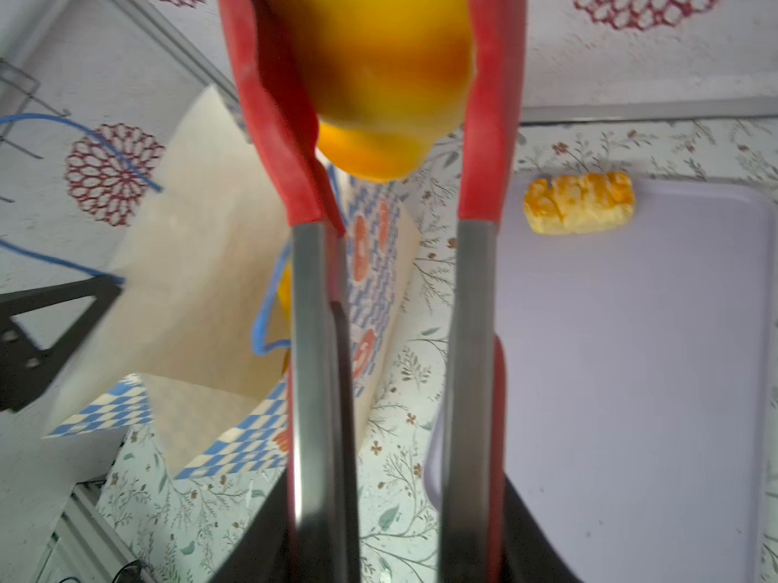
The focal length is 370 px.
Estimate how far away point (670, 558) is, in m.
0.302
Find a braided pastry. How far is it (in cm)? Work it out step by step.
Location: (578, 203)
Endpoints: (577, 175), (581, 233)
Apparent size = √((581 − 577)² + (233 − 175)²) = 58 px
True size ≈ 6.1 cm
Distance from the camera = focal length × true size / apparent size = 370 × 6.1 / 58 = 38.9 cm
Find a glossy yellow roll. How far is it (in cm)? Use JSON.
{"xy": [379, 35], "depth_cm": 9.1}
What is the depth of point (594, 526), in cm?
33.0
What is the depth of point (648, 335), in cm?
36.4
